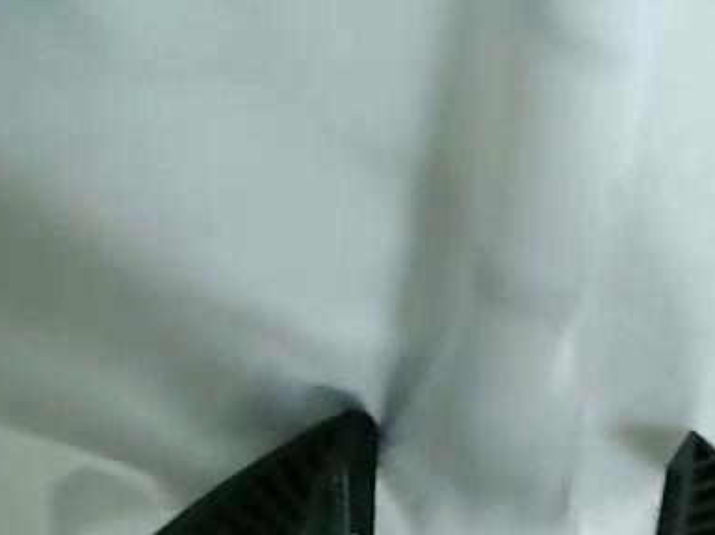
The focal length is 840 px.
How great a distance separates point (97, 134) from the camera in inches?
4.11

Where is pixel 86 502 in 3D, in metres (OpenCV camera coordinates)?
(-0.045, 0.039, 0.140)

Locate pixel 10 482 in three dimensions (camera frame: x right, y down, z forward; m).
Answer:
(-0.056, 0.035, 0.137)

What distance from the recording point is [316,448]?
0.121 meters

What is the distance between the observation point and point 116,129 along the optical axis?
0.104m

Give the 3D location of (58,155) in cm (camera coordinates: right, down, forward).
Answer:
(-3.6, -1.3, 10.6)

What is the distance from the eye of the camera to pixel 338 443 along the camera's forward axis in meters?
0.124

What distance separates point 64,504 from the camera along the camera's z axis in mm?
140

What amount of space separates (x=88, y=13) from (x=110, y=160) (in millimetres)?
18

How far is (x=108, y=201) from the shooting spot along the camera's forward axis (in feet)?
0.360

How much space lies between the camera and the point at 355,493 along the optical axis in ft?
0.416

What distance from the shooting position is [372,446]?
13.5 centimetres

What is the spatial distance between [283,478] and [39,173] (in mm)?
49

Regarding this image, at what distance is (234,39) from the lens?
0.318ft
